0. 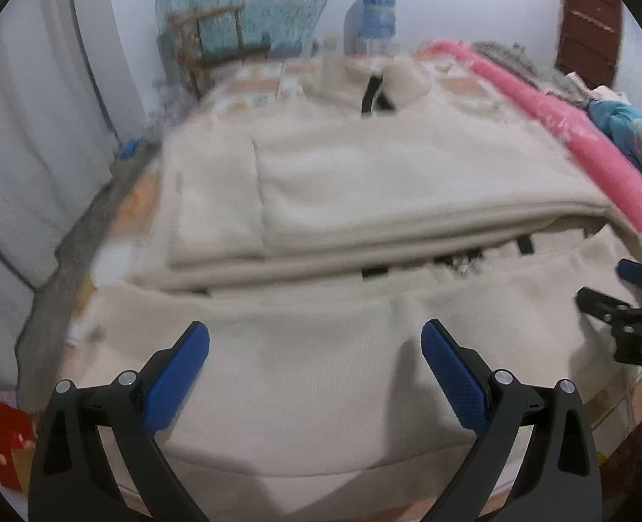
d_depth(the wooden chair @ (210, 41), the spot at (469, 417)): 119.7 cm
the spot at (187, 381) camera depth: 8.5 cm
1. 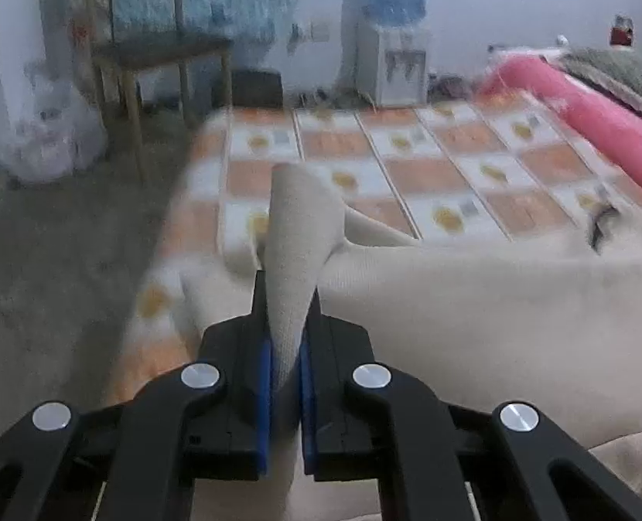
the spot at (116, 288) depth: 109.0 cm
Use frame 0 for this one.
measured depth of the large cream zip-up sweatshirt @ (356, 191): 17.5 cm
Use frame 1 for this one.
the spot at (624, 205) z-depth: 51.1 cm
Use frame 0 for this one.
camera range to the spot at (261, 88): 36.3 cm
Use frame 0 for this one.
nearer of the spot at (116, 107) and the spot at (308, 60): the spot at (308, 60)
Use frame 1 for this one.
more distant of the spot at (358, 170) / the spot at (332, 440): the spot at (358, 170)
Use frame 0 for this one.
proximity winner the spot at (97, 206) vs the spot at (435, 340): the spot at (435, 340)
